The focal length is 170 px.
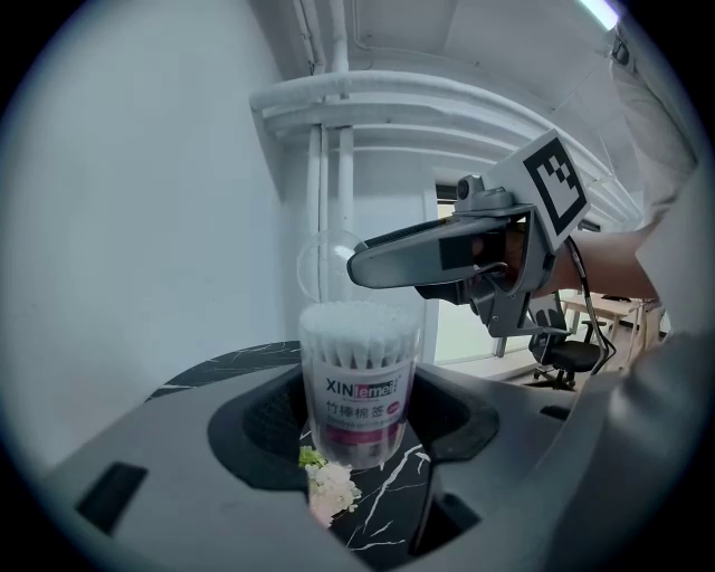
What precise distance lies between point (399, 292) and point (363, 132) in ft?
4.025

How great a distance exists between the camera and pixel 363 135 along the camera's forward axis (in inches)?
40.41

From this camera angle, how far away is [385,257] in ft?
0.337

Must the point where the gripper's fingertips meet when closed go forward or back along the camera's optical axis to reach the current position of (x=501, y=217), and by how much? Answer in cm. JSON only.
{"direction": "back", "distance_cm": 1.9}

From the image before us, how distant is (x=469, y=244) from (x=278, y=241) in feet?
4.251

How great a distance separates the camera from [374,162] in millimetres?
1106

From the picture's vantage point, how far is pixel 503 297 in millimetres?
111

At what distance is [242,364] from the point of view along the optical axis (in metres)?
0.530

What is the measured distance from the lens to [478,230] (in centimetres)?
9.1

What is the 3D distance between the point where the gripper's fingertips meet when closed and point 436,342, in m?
1.394

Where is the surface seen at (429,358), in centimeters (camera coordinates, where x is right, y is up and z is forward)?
(60.8, -60.4, 129.5)

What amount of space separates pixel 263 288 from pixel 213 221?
0.505 m

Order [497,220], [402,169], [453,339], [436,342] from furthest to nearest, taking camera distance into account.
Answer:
[453,339] > [436,342] > [402,169] > [497,220]

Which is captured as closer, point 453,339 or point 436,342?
point 436,342

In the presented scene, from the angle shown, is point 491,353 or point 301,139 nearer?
point 301,139

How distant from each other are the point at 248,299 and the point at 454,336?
180.2 centimetres

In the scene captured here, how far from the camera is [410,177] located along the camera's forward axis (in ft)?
3.676

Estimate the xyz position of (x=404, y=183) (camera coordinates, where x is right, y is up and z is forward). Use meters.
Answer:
(0.358, 0.769, 1.128)

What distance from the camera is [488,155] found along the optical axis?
3.481 ft

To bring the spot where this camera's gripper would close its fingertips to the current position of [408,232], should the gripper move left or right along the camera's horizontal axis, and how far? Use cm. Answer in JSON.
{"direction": "right", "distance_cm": 4.7}

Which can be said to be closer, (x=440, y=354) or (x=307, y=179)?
(x=307, y=179)

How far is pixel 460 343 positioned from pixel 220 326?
1996 mm

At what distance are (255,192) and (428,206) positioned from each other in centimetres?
117.9

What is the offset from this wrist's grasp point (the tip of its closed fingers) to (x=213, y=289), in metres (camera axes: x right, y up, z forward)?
(-0.613, 0.038, 0.480)

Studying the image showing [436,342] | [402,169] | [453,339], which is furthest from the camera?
[453,339]

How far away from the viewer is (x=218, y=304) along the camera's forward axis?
0.615 m

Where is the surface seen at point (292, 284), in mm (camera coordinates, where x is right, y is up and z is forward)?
(-493, 15, 1235)
